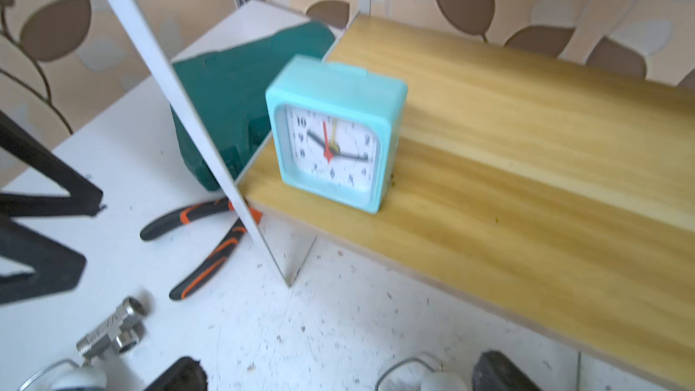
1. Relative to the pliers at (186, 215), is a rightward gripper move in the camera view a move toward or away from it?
away from
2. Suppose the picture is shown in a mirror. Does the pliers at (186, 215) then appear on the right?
yes
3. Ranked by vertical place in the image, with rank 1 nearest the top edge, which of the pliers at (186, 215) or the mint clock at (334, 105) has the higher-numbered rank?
the pliers
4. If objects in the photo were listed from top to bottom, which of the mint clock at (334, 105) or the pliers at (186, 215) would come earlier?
the mint clock
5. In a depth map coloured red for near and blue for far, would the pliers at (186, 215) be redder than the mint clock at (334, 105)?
no
